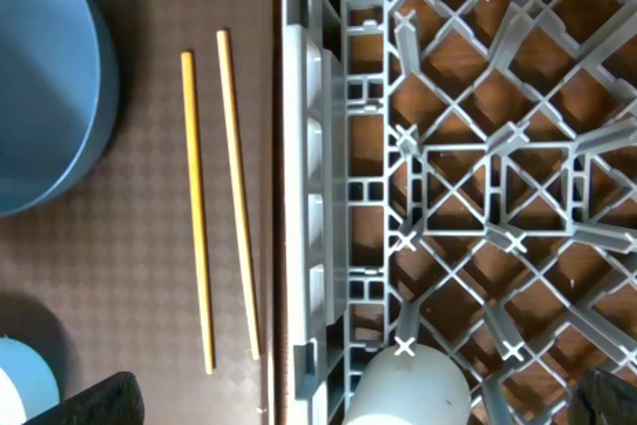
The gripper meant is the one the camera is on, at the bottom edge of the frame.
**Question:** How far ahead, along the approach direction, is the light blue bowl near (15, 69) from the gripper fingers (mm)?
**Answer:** Approx. 301 mm.

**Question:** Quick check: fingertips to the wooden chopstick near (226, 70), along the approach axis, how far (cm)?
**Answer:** Approx. 26.7 cm.

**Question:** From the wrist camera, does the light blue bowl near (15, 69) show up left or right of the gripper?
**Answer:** Left.

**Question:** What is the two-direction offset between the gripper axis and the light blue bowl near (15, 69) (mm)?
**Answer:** Left 266 mm, up 53 mm.

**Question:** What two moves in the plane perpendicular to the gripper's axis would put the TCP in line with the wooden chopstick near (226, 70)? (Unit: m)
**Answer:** Left 0.089 m, up 0.053 m.

